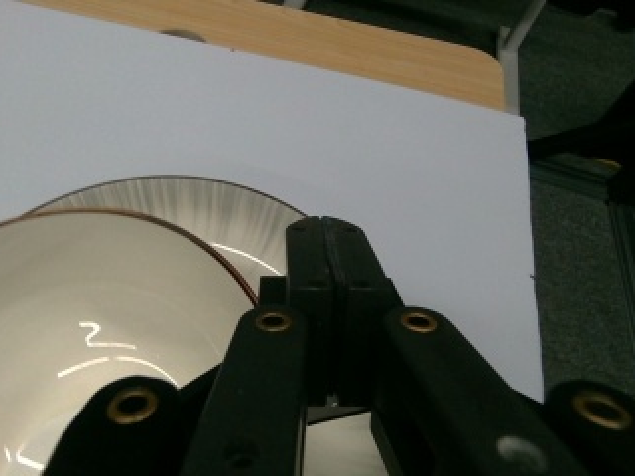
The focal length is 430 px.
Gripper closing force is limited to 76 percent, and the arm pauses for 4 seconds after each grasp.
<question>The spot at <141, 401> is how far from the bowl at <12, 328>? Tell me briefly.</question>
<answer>Around 0.096 m, point to point.</answer>
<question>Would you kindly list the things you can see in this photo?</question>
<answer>I can see a black gripper, a cream bowl with a brown rim, a striped dish beneath it, a pale sheet, a wooden tabletop, and a dark floor.</answer>
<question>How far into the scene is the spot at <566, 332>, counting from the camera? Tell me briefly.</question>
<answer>Approximately 0.953 m.</answer>
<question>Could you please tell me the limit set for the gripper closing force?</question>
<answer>76 percent.</answer>
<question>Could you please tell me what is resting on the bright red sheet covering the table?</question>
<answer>The sheet is actually white or pale grey, and there is cream-coloured dishware on it.</answer>
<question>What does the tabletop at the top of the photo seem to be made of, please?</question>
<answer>Wood or wood-effect board.</answer>
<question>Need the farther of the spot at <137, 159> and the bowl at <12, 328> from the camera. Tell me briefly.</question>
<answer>The spot at <137, 159> is more distant.</answer>
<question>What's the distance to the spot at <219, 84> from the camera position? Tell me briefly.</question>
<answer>About 0.268 m.</answer>
